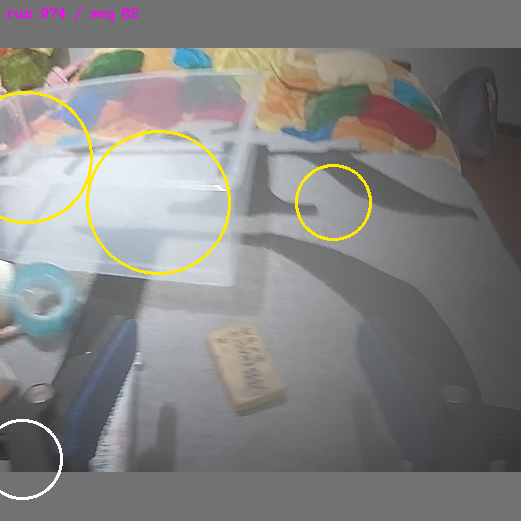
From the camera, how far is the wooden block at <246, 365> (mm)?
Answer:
151
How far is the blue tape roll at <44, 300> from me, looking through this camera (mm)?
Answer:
186
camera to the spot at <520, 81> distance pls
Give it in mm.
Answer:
1374
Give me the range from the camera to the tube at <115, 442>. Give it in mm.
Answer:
121
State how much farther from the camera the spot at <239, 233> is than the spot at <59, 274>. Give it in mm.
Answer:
52
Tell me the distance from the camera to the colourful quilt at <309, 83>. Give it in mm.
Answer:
728
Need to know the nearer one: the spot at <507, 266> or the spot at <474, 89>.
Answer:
spot at <507, 266>
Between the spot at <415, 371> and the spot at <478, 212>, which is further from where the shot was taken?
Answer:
spot at <478, 212>
